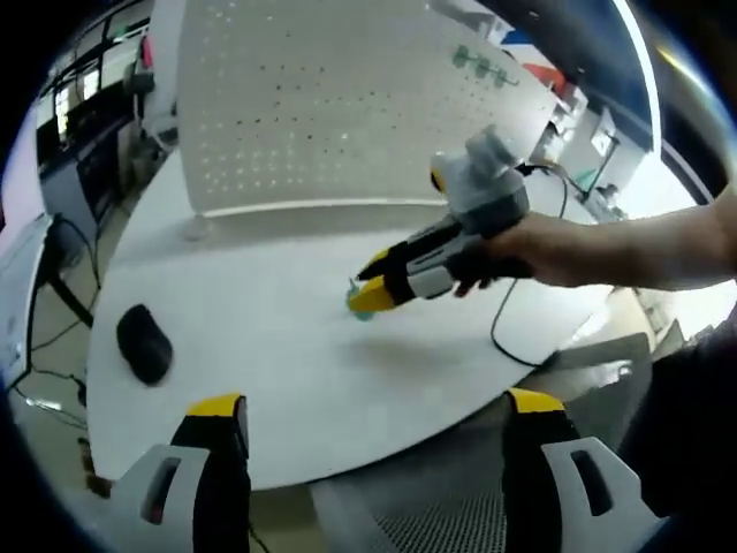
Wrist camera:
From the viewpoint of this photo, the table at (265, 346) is 9.3 in away.
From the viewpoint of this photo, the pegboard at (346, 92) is 10.3 in away.
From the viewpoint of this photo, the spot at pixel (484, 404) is 9.7 in away.
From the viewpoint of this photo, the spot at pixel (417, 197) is 18.7 in away.
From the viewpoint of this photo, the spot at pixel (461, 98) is 12.2 in away.
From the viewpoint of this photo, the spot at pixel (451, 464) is 7.8 in away.
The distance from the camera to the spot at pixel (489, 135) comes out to 5.3 in.
